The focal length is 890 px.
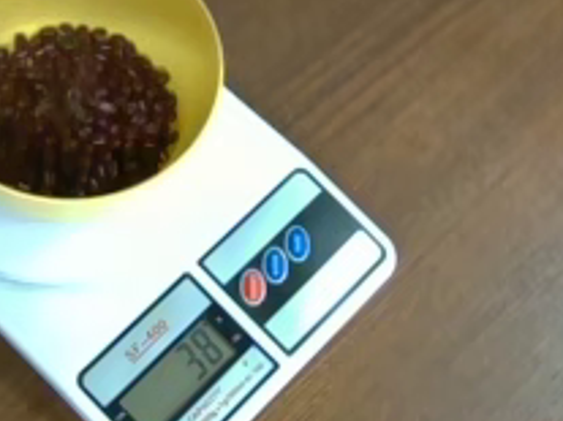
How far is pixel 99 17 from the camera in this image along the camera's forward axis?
0.39 metres

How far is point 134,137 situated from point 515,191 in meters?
0.19

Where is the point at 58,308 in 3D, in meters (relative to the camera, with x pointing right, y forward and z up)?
(-0.092, 0.357, -0.040)

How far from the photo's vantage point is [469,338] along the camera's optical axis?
0.42m

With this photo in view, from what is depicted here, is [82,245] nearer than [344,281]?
Yes

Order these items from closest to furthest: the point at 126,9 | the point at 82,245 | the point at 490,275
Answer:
1. the point at 82,245
2. the point at 126,9
3. the point at 490,275

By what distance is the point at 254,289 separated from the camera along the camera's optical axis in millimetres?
385

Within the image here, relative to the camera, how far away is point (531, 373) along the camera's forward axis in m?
0.42

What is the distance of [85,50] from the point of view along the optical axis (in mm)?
384

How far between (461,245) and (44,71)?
20.8 cm

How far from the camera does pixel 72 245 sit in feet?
1.16

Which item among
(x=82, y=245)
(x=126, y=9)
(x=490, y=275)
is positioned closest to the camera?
(x=82, y=245)

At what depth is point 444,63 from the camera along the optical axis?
1.578ft

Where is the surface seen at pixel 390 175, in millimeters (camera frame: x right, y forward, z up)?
(48, 447, 16)

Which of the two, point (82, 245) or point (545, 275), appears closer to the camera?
point (82, 245)

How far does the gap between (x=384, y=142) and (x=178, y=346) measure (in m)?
0.15

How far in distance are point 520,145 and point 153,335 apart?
0.696ft

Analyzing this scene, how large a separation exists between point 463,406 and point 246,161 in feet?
0.47

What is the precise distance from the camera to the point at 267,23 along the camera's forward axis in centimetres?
46.9

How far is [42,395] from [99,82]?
0.448 ft

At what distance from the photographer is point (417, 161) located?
45.4 cm

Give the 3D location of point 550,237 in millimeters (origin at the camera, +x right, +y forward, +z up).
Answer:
(121, 452, -14)

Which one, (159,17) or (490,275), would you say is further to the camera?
(490,275)
